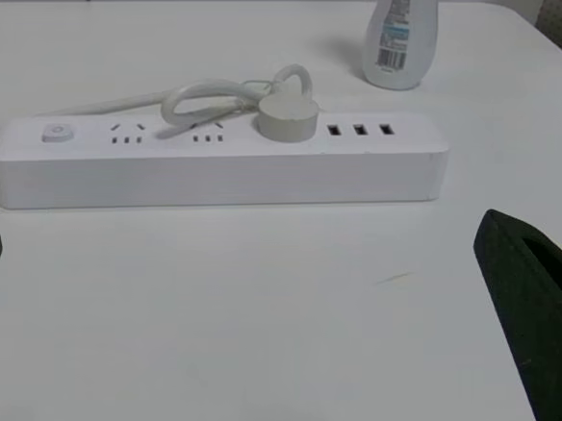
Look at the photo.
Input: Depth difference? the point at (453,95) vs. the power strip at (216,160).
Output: 15.1 cm.
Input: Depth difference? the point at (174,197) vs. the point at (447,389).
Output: 7.9 cm.
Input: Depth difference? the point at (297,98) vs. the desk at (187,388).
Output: 10.8 cm.
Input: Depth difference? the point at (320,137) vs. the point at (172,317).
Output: 7.2 cm.
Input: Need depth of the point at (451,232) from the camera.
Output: 33.2 cm.
